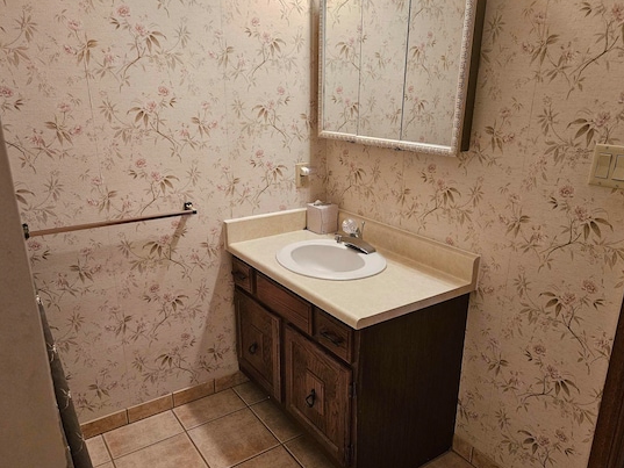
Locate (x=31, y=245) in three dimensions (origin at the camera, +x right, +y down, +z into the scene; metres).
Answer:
(-1.00, 0.04, 1.71)

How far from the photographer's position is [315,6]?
2.10 m

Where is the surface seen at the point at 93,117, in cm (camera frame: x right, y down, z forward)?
(-78, -41, 173)

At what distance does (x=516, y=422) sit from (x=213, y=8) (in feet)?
6.18

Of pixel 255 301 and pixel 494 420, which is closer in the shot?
pixel 494 420

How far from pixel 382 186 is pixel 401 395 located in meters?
0.86

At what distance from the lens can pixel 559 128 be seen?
1.38 m

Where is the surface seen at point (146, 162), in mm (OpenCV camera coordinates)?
(-637, -277, 1863)

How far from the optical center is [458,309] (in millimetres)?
1714

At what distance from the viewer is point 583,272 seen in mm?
1382

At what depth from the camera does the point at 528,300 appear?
1.54m

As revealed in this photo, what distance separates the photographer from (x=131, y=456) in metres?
1.89

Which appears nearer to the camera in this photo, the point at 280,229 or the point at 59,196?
the point at 59,196

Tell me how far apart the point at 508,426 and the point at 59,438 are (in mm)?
1550

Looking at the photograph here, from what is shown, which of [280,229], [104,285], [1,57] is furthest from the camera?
[280,229]

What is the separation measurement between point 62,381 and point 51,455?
1.22m

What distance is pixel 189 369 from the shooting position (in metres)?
2.19

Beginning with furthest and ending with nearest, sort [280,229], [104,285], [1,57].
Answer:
[280,229], [104,285], [1,57]

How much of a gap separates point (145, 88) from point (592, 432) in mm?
1893

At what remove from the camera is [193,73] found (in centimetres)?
188

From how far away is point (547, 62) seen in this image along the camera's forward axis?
1.39 meters

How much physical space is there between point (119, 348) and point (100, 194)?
65cm
